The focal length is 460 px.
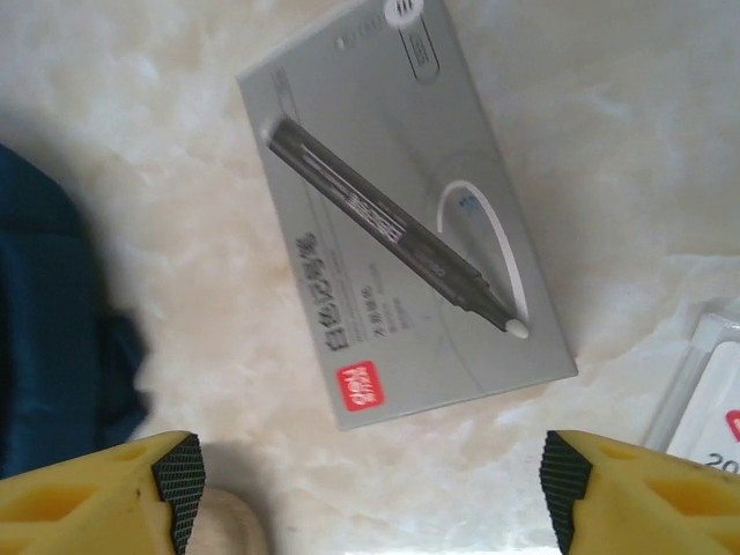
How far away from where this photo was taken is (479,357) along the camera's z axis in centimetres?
14.7

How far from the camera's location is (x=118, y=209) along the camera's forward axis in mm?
255

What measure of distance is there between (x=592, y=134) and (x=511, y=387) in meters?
0.095

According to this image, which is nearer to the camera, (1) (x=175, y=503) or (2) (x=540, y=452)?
(1) (x=175, y=503)

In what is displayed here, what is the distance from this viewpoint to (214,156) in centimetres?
22.8

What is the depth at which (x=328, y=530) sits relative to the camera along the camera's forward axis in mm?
205

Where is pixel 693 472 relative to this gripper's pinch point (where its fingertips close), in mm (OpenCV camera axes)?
(50, -5, -23)

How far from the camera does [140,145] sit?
0.248 metres

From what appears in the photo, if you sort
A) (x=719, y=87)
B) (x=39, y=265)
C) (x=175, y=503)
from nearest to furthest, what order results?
(x=175, y=503) → (x=719, y=87) → (x=39, y=265)

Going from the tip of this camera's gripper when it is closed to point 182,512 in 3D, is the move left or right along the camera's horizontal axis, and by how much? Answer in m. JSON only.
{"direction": "left", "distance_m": 0.038}

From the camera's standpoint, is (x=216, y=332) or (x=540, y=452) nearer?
(x=540, y=452)

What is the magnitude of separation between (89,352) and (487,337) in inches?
7.63

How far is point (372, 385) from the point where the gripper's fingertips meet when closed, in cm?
6.8

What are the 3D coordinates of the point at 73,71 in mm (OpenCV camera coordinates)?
(-177, -126, 268)

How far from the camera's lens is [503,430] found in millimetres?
175

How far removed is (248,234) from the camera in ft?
0.723

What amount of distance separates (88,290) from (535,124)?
0.760 ft

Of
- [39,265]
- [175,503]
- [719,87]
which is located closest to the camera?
[175,503]

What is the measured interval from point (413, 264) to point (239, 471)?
0.145m

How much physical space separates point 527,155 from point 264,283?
129 mm

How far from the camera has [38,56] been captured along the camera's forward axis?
28.1cm

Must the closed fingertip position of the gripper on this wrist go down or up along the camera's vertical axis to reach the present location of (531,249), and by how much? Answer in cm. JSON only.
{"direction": "up", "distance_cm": 4.6}

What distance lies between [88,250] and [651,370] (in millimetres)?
286

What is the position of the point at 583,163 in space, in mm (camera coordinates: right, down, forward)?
(77, -43, 163)

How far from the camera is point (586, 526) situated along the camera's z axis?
8.0 cm

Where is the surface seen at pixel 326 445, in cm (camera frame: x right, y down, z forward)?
(-2.0, 7.4, 20.5)
